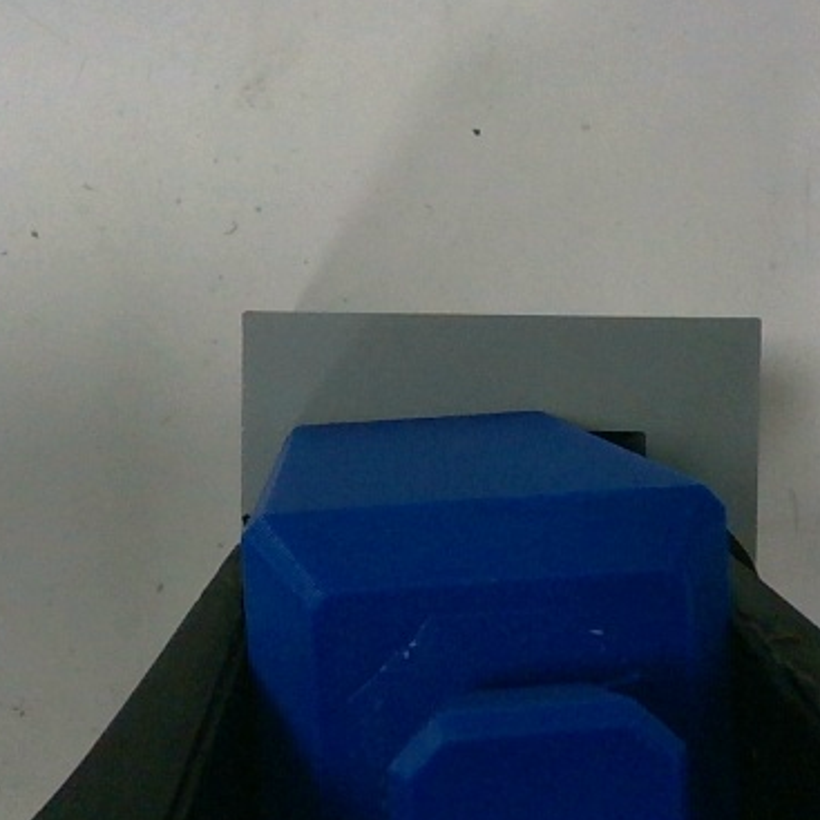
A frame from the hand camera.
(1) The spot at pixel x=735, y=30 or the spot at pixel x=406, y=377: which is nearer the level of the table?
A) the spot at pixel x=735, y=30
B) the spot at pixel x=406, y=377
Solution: A) the spot at pixel x=735, y=30
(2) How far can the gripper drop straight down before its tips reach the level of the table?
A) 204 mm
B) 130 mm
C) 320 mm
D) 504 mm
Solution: B) 130 mm
